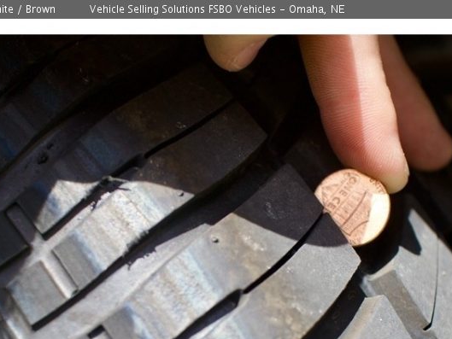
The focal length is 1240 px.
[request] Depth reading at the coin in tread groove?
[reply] Close to 297mm.
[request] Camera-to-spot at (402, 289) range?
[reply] 291mm from the camera.
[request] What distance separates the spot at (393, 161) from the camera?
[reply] Roughly 304mm from the viewpoint.
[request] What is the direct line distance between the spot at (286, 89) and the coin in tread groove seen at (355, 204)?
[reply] The distance is about 34mm.
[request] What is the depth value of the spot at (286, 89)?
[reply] 303mm, roughly.
